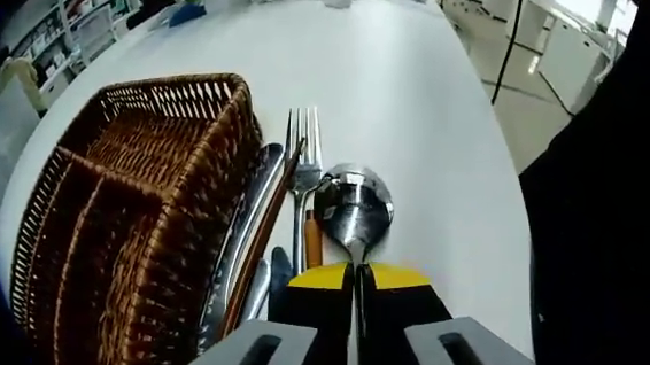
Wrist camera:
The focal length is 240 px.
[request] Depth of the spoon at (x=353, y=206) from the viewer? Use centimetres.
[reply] It's 13 centimetres away.
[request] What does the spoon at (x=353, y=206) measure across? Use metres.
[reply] I'd estimate 0.05 metres.
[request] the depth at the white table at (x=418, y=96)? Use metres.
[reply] Looks like 0.22 metres.
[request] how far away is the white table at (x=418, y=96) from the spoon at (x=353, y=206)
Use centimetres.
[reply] Best guess: 14 centimetres.
